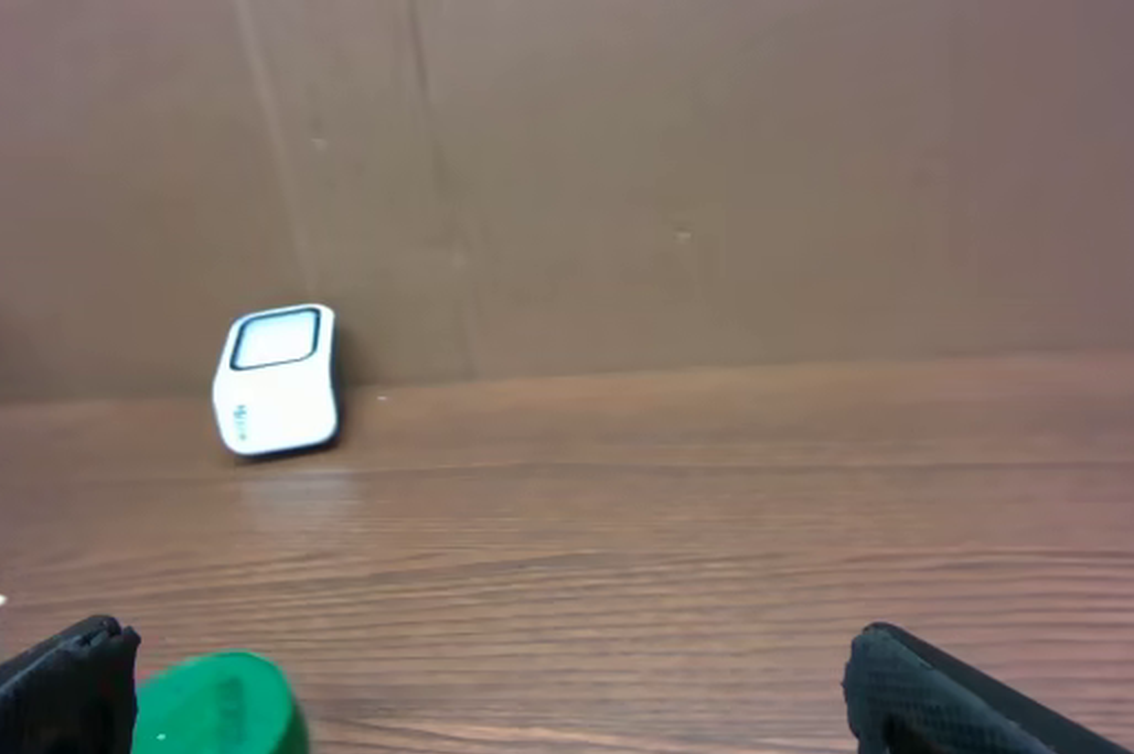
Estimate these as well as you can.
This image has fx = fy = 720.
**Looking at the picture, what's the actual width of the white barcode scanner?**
0.094 m.

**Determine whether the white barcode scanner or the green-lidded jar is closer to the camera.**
The green-lidded jar.

